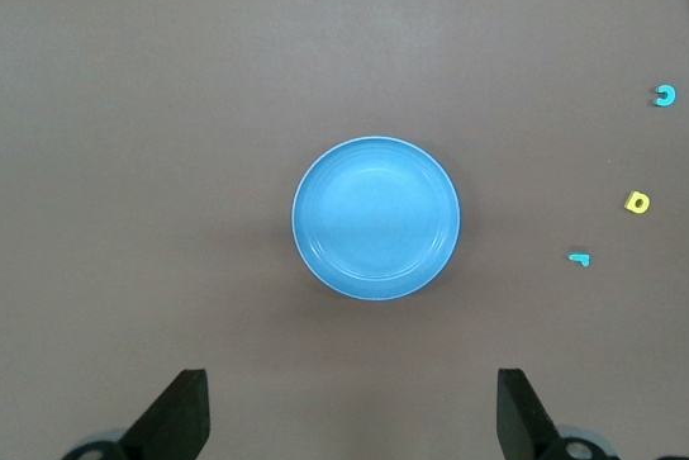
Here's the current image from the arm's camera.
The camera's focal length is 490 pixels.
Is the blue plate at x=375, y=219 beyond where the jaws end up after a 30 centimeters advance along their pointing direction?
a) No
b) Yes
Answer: b) Yes
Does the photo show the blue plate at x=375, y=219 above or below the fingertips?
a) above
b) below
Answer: a) above
